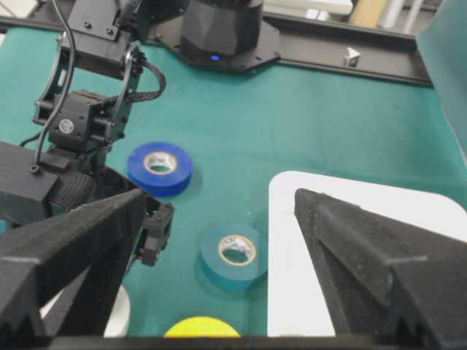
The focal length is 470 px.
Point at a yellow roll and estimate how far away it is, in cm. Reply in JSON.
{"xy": [195, 327], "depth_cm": 38.6}
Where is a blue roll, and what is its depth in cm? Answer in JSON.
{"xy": [159, 165], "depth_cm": 53.4}
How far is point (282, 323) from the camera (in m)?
0.38
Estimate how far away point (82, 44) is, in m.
0.33
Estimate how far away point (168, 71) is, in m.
0.68
